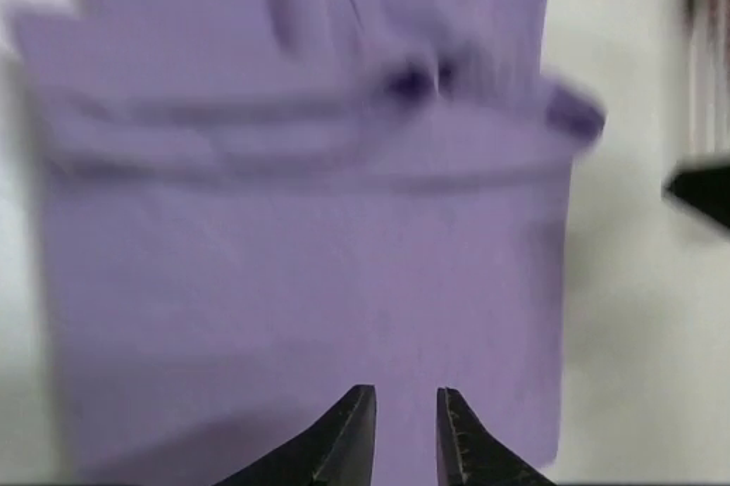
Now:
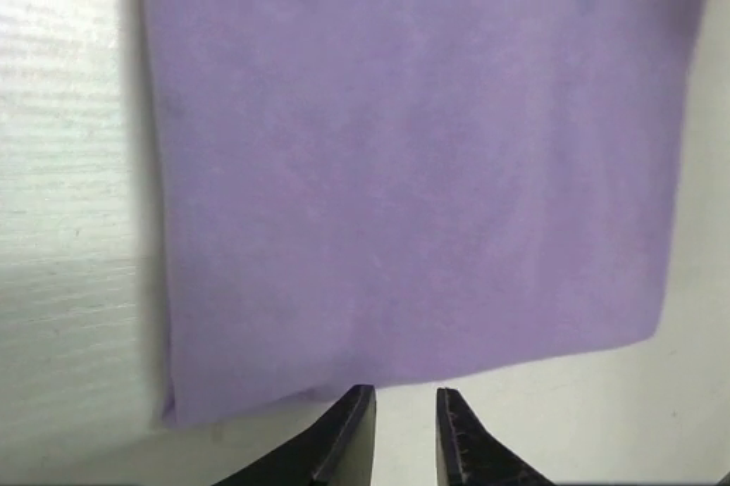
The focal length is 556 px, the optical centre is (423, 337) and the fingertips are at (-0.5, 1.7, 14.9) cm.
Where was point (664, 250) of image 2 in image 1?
[555, 391]
